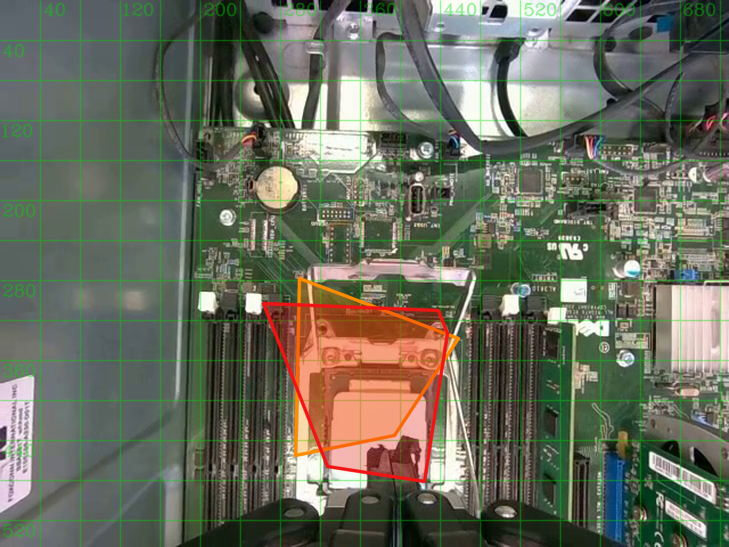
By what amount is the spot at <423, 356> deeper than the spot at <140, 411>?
~4.1cm

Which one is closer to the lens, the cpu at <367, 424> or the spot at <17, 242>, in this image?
the spot at <17, 242>

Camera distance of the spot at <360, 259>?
~21.6cm

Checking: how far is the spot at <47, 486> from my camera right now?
~11.8cm

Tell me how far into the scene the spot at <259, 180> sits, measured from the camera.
~21.1cm

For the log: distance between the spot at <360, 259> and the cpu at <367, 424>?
~7.7cm

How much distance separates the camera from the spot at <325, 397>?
~21.2cm

